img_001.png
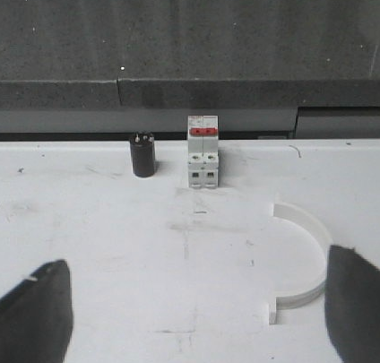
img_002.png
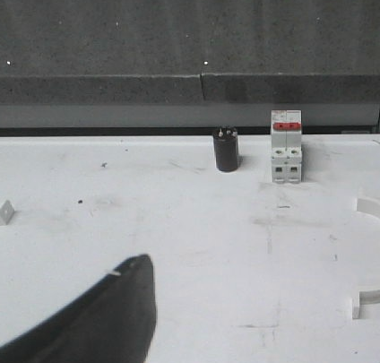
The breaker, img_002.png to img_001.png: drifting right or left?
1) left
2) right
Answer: 1) left
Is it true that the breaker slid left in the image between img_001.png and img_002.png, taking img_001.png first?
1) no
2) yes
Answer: 1) no
